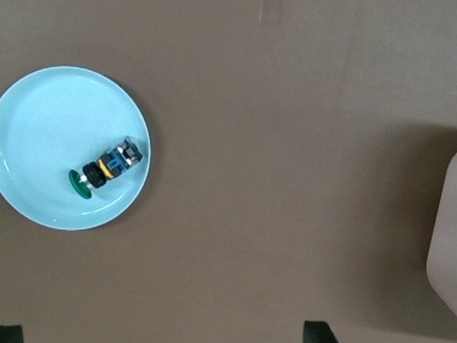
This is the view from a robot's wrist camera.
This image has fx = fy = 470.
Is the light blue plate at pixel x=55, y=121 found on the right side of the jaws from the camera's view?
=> no
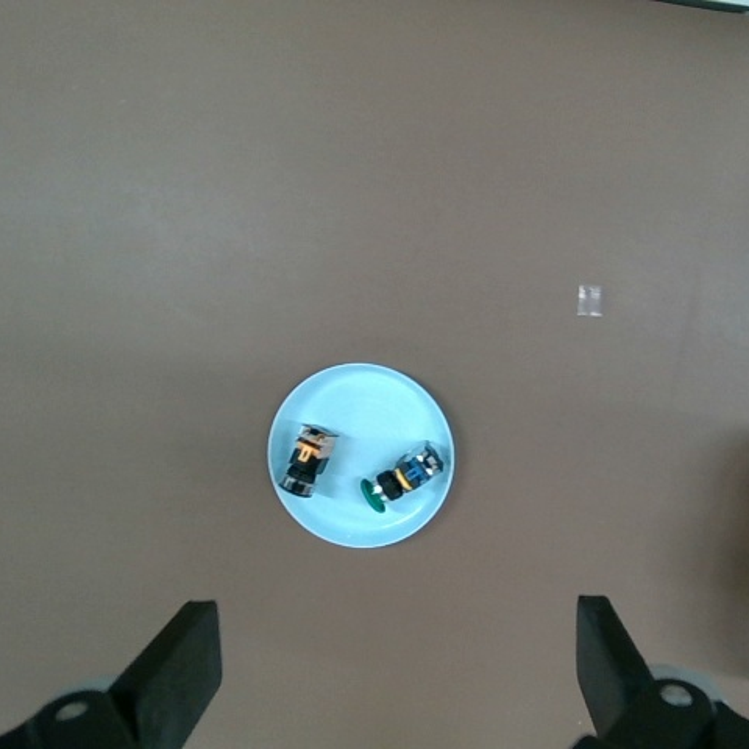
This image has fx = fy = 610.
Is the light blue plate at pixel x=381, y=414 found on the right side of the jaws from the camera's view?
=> no
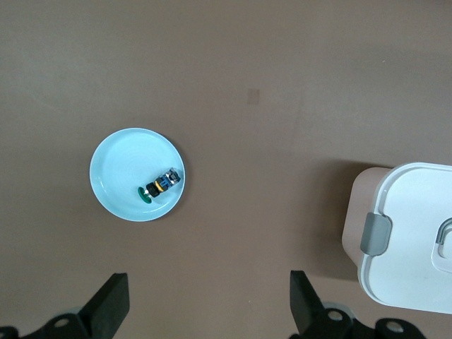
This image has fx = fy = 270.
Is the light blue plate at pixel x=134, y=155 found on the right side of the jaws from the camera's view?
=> no
